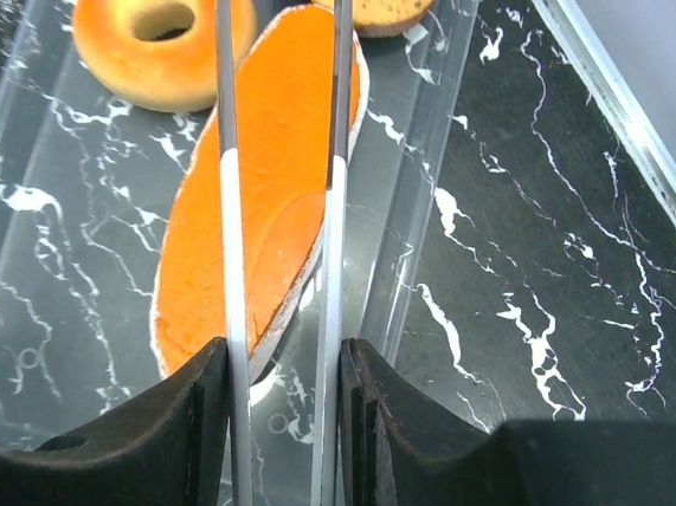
Operator: left or right: which way should the small round bun at <156, 67> move to be centred horizontally in the shot?
Robot: Right
Operator: Where the small round bun at <156, 67> is the reference, is the long orange-topped loaf at <284, 71> right or left of it in the photo?
Robot: Right
Operator: Is a 42 cm forward movement of the gripper going to undershoot the small round bun at <156, 67> with the fingertips? Reply YES or NO.
Robot: NO
